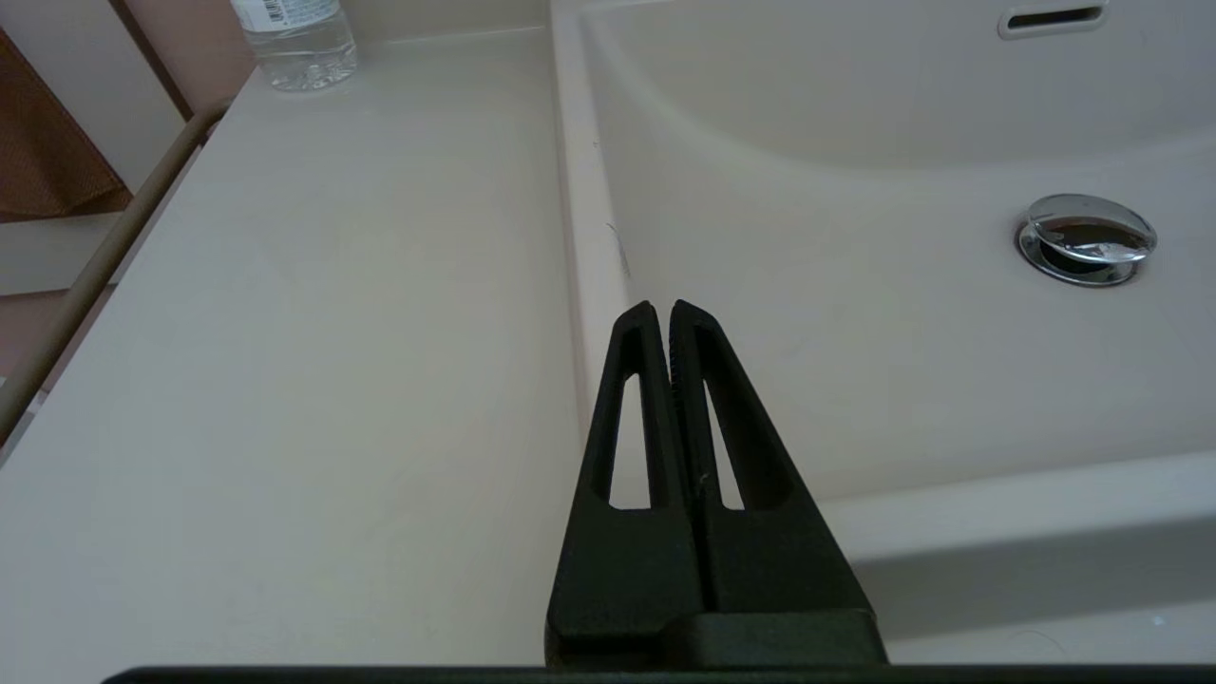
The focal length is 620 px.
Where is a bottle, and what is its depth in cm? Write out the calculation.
Position in the image: (297, 29)
Endpoints: (251, 45), (354, 45)
Apparent span = 354 − 251 = 103 px
Physical span ≈ 7.1 cm
Depth = focal length × physical span / apparent span = 620 × 7.1 / 103 = 42.7 cm
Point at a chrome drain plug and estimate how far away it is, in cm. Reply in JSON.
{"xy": [1087, 238], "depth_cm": 35.6}
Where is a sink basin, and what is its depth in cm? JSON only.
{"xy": [817, 145], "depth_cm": 41.3}
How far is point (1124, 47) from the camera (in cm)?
38.1
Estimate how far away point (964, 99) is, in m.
0.397
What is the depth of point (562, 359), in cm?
30.6
